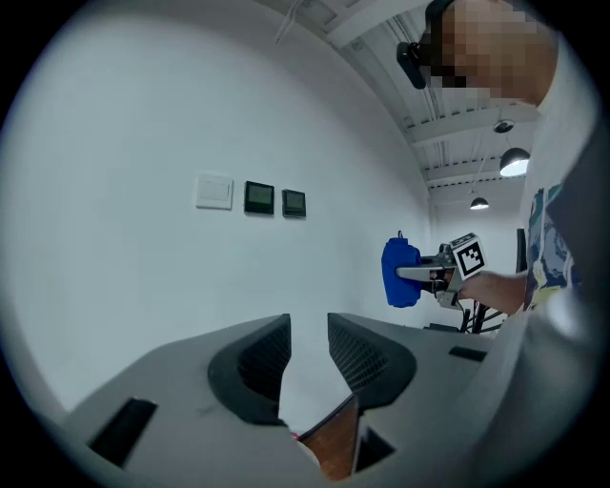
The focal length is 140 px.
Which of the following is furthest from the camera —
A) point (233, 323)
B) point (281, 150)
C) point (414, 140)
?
point (414, 140)

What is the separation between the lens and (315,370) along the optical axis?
47.9cm

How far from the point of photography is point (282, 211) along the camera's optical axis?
17.12 inches

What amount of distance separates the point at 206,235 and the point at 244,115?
0.390 m

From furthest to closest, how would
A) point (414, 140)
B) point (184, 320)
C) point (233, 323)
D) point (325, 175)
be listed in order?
point (414, 140) > point (325, 175) > point (233, 323) > point (184, 320)

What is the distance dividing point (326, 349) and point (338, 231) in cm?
50.6

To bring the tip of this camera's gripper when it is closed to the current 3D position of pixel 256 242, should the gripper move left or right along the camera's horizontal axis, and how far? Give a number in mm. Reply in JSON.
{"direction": "left", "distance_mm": 143}

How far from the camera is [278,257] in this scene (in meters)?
0.421

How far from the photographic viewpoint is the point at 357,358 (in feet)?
0.234

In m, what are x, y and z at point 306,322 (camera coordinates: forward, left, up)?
(0.468, -0.001, -0.279)

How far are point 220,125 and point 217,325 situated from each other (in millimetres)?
542

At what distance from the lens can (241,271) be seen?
13.87 inches

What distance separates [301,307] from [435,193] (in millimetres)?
5422

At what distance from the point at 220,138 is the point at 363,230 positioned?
71.6 cm

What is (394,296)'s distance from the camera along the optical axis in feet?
0.939

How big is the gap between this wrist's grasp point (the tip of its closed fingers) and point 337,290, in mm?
503

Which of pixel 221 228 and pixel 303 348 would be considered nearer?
pixel 221 228

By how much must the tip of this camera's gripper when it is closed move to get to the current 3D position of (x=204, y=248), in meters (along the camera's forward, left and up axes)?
(0.189, 0.248, 0.042)

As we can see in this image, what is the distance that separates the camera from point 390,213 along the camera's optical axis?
3.335 ft

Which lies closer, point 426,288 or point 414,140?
point 426,288

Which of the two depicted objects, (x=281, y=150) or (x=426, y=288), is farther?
(x=281, y=150)

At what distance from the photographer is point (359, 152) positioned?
77.4 centimetres

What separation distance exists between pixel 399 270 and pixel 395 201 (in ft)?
3.572

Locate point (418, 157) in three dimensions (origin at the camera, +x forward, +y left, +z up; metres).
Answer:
(2.529, -2.608, 1.990)

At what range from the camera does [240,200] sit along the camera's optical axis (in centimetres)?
35.5

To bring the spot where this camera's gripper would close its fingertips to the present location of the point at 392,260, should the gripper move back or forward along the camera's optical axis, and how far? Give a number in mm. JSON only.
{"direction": "forward", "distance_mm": 191}

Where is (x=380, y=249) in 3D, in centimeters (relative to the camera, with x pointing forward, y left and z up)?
(86.2, -47.9, -3.7)
